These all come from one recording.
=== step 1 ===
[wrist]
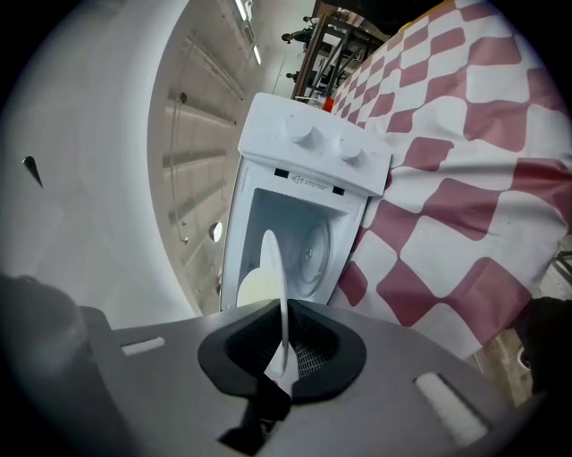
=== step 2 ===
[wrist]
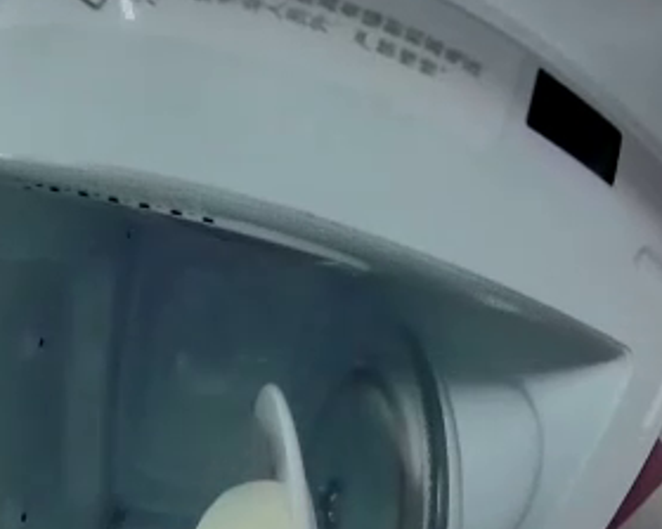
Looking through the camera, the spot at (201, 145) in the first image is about 290.3 cm away.
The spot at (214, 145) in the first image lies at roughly 344.3 cm from the camera.
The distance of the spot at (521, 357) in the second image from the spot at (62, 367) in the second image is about 26.0 cm.
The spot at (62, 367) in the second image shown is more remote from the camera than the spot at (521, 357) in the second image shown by 10.6 cm.
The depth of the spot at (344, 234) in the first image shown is 24.9 cm.
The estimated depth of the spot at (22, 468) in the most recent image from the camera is 14.9 cm.
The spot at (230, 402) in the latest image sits 30.2 cm from the camera.
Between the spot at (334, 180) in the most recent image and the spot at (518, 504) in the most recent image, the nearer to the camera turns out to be the spot at (334, 180) in the most recent image.
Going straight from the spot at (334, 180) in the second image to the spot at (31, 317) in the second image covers 19.9 cm.
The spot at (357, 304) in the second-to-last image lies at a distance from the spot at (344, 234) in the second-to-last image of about 13.8 cm.
